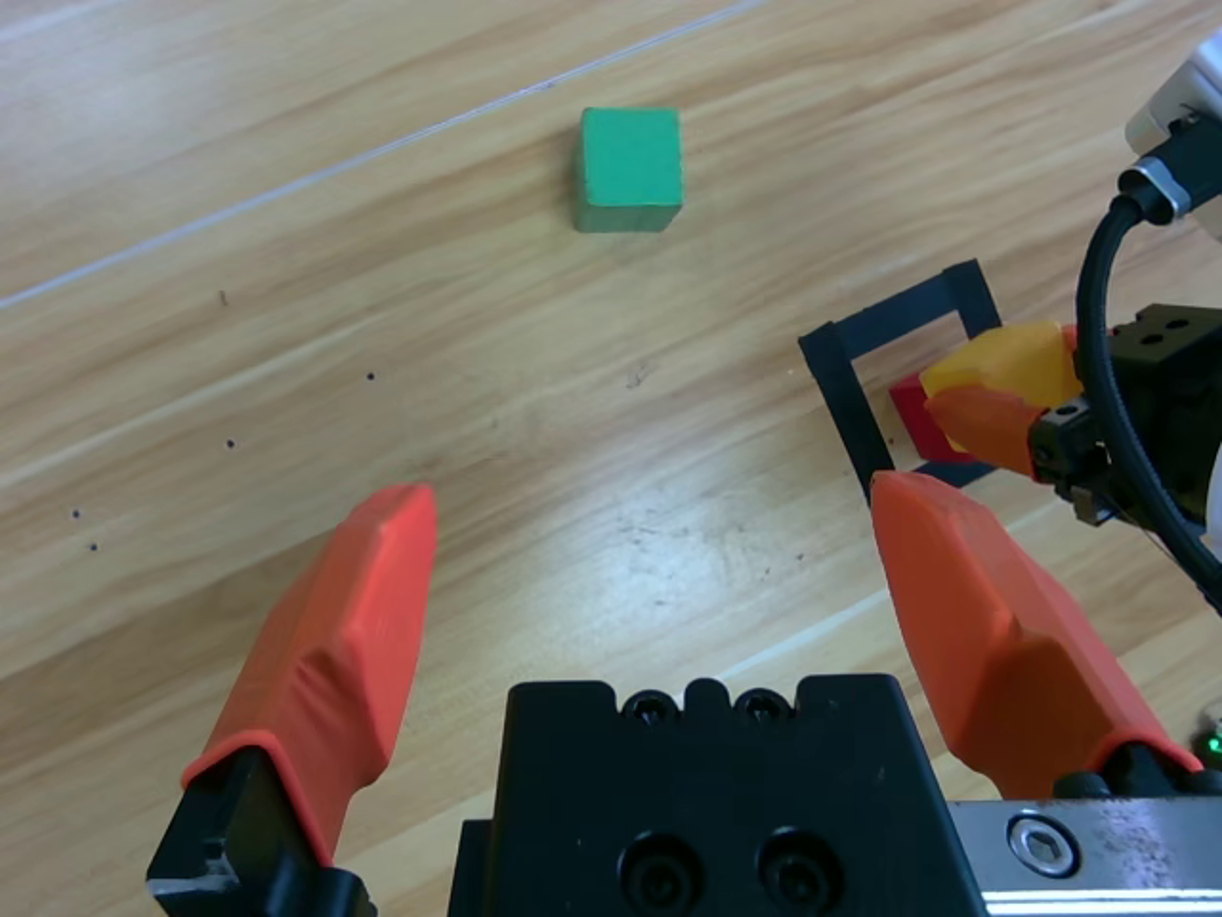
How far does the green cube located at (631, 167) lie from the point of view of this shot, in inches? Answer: 12
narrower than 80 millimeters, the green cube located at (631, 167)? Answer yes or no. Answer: yes
